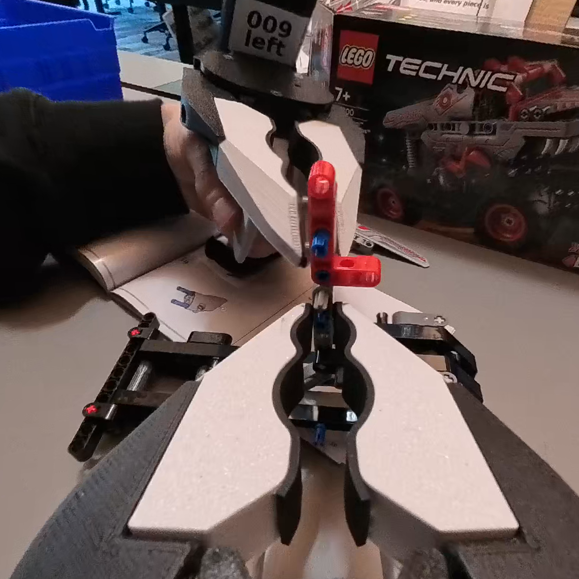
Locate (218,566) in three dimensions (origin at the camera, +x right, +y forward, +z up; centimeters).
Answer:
(-1.0, 5.4, -4.1)

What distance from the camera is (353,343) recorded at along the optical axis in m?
0.106

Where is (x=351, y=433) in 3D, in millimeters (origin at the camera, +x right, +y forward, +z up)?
(13, 77, -30)

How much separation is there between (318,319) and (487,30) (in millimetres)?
258

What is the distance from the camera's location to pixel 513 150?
0.286 metres

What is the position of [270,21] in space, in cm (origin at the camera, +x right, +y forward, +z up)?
(-0.8, 23.5, 13.9)

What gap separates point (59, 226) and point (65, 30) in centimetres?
30.1

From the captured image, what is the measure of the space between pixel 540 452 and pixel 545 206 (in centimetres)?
19.2

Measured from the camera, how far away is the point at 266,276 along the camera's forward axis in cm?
29.5

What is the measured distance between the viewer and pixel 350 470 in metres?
0.069

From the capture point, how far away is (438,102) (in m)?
0.298

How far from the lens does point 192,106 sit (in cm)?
19.1

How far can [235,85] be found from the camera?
0.702 feet

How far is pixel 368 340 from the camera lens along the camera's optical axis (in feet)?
0.350

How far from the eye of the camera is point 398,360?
9.8 centimetres
